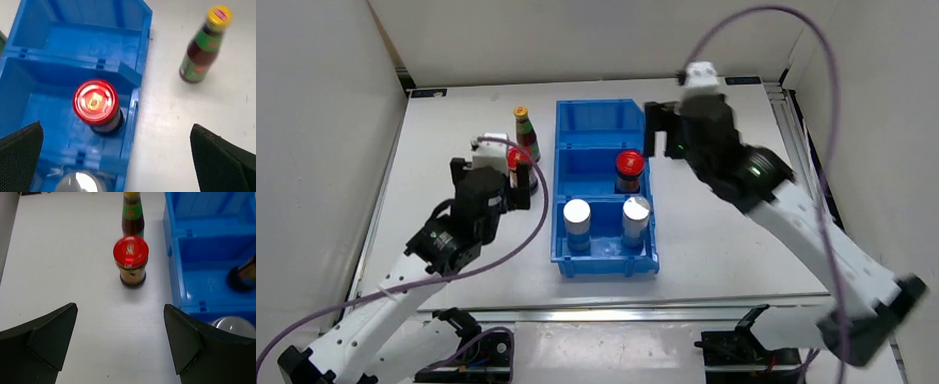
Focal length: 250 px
How far ahead of your fingertips is the binned red-lidded jar at (95, 104), counting only the way the gripper faces in cm?
=> 13.6 cm.
Which way is the binned red-lidded jar at (95, 104) from the gripper, left or right?
=> Left.
